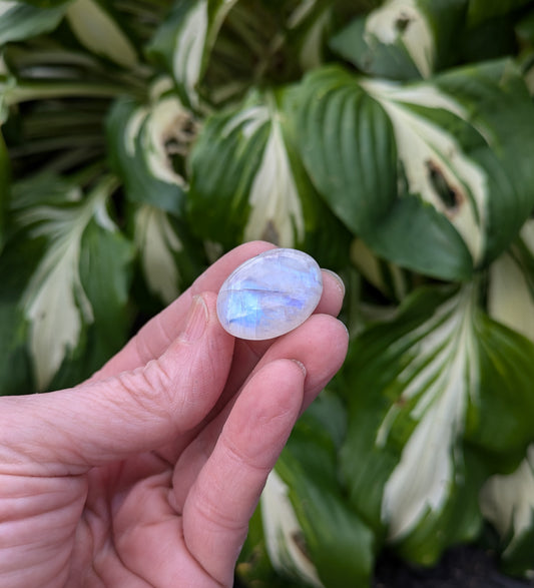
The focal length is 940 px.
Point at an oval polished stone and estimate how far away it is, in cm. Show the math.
Pixel: (270, 295)
Endpoints: (220, 323), (319, 266)
Apparent span = sqrt((319 - 220)**2 + (323 - 266)**2) = 114 px
Physical span ~ 2.5 cm
Depth = focal length * physical span / apparent span = 940 * 2.5 / 114 = 20.6 cm
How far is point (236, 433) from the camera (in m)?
0.196
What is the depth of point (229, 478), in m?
0.199
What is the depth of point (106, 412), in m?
0.201
